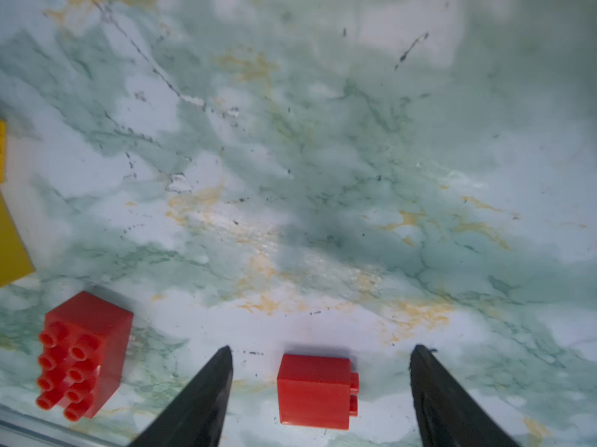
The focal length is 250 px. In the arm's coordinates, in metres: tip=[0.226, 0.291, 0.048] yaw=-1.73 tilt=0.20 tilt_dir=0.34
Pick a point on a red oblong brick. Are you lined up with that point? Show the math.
Red oblong brick: at (81, 356)
Spot straight below the gripper: (322, 299)
Offset right in the image: about -0.122 m
Offset up in the image: about -0.025 m
Image right, in the arm's axes = (cos(yaw), sin(yaw)) = (cos(-1.73), sin(-1.73)) = (-0.159, -0.987)
Image up, in the arm's axes = (-sin(yaw), cos(yaw)) = (0.987, -0.159)
Move = offset right * image right + offset up * image up = -0.122 * (-0.159, -0.987) + (-0.025) * (0.987, -0.159) = (-0.005, 0.124) m
Target = tip + move = (0.226, 0.291) + (-0.005, 0.124) = (0.221, 0.415) m
Distance to move = sqrt((-0.005)^2 + 0.124^2) = 0.124 m
Lined up (within 0.02 m)? 0.124 >= 0.02, so no
